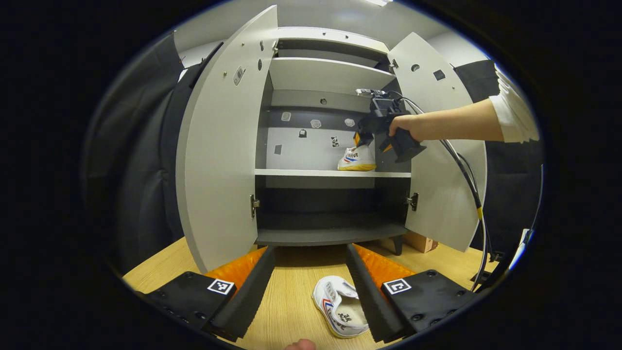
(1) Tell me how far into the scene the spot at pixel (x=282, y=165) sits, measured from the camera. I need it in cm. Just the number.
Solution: 63.3
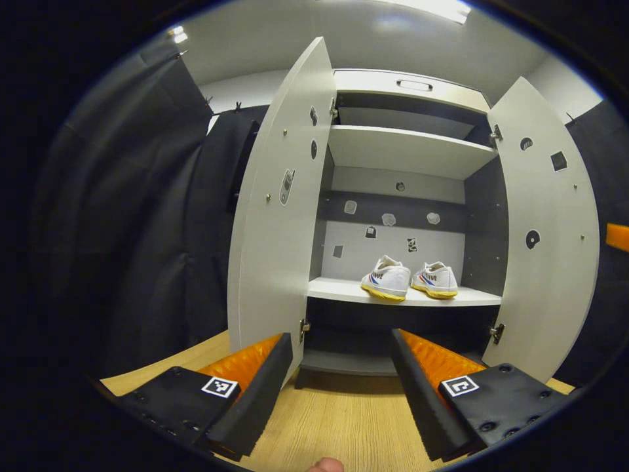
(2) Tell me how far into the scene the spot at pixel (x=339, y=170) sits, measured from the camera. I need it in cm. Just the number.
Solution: 70.6
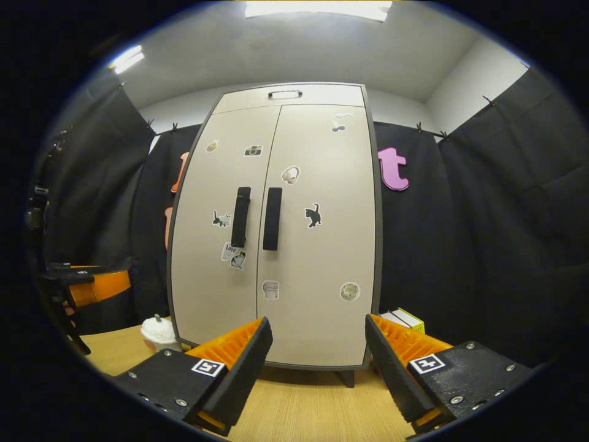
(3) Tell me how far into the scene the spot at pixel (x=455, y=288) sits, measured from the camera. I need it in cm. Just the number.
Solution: 64.8
